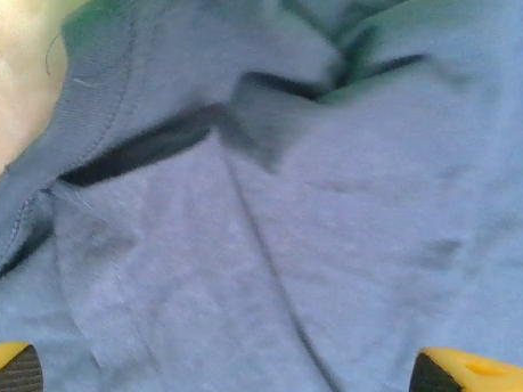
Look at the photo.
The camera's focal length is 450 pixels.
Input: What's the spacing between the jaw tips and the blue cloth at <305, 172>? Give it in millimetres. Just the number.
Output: 111
